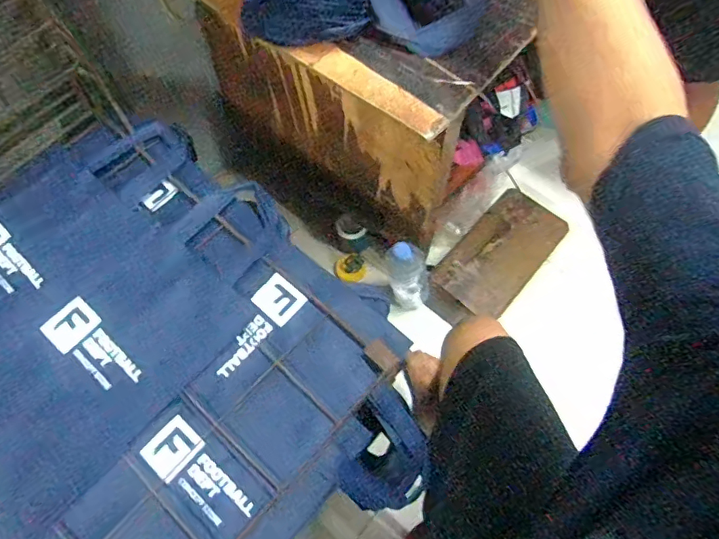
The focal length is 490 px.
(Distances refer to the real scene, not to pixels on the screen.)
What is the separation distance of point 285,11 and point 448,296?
0.776 m

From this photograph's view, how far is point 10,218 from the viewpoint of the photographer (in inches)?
28.20

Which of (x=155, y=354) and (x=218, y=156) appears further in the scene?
(x=218, y=156)

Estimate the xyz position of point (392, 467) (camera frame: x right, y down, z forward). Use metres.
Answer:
(0.043, 0.252, 0.632)

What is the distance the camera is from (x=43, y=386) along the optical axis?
0.614 metres

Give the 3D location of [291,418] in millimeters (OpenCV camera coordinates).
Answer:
(-84, 183, 607)

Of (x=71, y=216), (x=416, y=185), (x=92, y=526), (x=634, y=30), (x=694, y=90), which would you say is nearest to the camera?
(x=634, y=30)

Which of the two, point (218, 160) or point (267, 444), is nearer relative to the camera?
point (267, 444)

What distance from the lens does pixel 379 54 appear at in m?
0.528

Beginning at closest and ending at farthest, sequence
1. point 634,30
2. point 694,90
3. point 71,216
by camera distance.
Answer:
1. point 634,30
2. point 71,216
3. point 694,90

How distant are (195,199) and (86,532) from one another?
0.451 meters

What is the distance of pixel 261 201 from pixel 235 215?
4.2 centimetres

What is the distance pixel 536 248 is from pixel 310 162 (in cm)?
60.4

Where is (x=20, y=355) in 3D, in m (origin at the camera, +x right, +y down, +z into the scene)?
(-0.439, 0.111, 0.631)

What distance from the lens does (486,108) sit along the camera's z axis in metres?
0.947

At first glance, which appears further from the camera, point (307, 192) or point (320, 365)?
point (307, 192)

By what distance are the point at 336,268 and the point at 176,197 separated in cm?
59.3

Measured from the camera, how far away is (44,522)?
55.9cm

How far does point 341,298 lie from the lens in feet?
2.189

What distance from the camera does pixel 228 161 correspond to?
123.6cm

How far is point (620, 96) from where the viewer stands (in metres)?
0.367

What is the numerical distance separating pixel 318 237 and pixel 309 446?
2.453 ft

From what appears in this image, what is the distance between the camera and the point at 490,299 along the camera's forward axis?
3.805 ft
